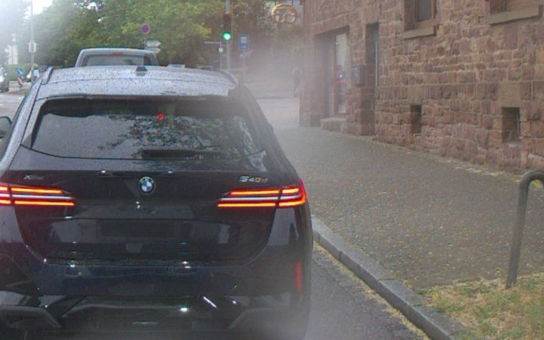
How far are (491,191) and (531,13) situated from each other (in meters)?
2.53

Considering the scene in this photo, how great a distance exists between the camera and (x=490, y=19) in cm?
1553

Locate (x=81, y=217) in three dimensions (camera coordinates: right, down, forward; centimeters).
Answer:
(-91, 22, 539)

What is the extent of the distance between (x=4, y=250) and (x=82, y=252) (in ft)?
1.23

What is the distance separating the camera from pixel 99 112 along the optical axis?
5.33 meters

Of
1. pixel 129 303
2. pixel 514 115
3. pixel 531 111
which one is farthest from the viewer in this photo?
pixel 514 115

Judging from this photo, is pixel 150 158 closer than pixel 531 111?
Yes

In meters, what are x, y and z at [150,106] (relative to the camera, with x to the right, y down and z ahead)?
(-0.59, -0.29, 5.43)

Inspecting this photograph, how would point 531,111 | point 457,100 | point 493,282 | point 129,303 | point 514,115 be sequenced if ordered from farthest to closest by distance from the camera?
point 457,100
point 514,115
point 531,111
point 493,282
point 129,303

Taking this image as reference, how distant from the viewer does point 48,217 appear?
5.43 metres

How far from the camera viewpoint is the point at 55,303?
5391 mm

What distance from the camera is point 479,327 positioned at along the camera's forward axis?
6.39 metres

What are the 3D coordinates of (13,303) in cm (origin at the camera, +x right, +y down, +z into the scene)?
(-123, 61, 537)

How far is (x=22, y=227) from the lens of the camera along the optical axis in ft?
17.5

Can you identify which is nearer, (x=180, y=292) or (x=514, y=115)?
(x=180, y=292)

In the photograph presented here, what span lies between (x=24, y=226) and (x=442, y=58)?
13.0 metres

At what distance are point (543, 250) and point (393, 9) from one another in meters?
11.6

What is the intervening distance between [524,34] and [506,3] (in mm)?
1045

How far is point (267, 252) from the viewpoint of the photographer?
557 centimetres

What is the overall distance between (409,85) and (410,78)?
0.47 meters

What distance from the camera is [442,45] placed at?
1762 centimetres

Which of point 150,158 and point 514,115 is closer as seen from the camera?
point 150,158

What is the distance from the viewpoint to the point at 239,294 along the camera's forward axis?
5453 mm
